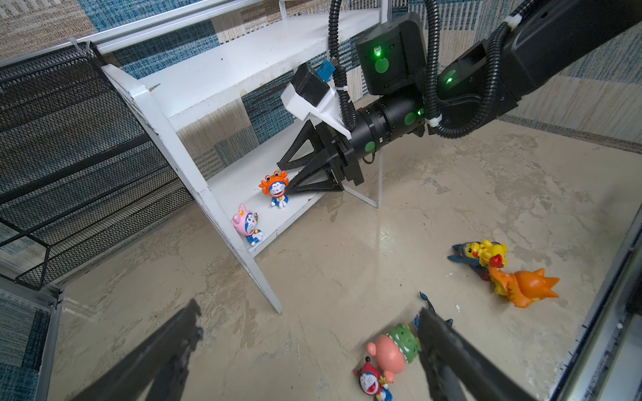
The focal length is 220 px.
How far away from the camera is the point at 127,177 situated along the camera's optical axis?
1.838 feet

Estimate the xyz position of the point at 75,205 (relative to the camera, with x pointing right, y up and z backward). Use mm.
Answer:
(-540, -27, -521)

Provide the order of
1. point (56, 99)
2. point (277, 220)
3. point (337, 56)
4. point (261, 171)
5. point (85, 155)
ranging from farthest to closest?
point (85, 155) > point (56, 99) > point (261, 171) > point (277, 220) > point (337, 56)

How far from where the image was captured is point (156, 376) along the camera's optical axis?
0.072 m

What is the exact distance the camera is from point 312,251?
46.0cm

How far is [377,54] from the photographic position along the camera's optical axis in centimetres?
24.1

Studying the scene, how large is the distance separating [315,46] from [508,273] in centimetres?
42.4

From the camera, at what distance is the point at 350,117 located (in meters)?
0.259

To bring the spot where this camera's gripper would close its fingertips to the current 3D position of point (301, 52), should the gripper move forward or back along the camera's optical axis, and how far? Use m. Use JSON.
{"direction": "forward", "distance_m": 0.130}

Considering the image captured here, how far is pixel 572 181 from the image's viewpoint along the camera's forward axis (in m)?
0.443

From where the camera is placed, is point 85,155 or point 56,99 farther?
point 85,155

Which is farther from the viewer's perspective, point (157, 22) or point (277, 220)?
point (157, 22)

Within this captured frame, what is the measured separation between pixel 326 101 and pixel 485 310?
1.183 ft

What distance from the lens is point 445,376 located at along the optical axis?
0.259 ft

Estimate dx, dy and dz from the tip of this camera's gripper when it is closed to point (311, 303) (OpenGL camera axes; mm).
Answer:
(6, -127, -295)

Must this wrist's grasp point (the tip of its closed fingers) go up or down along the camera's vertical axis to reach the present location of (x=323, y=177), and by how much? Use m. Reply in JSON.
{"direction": "up", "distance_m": 0.072}

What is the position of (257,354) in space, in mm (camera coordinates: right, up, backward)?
(-79, -237, -354)

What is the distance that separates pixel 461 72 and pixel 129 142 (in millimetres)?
649

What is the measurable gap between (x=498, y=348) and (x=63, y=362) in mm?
719

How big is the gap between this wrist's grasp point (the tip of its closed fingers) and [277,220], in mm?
222

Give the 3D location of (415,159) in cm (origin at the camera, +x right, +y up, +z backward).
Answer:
(27.8, 8.1, -58.0)

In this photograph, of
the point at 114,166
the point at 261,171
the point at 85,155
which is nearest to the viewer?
the point at 261,171

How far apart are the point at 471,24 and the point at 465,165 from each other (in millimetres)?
383

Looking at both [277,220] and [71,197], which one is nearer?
[277,220]

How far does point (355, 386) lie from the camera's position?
0.303 m

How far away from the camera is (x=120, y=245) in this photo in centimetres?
59.5

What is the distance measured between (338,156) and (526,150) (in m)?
0.539
